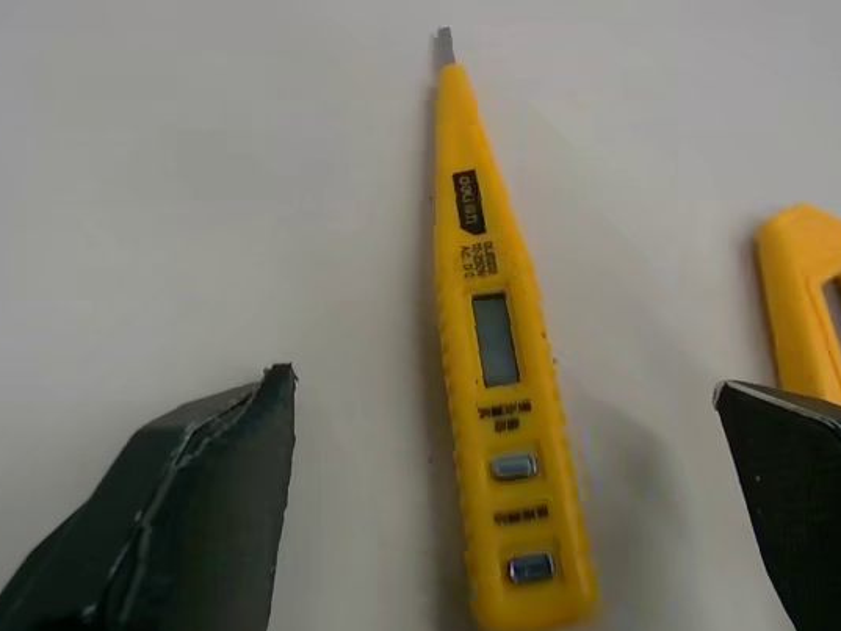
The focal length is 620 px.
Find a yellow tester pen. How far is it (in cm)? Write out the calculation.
Location: (494, 343)
Opposite edges: (442, 338), (542, 324)
Span in the image = √((542 − 442)² + (338 − 324)²) = 101 px
Physical span ≈ 1.6 cm
Depth = focal length × physical span / span in the image = 620 × 1.6 / 101 = 9.8 cm
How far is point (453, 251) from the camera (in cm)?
10.6
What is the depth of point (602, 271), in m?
0.121
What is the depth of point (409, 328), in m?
0.106
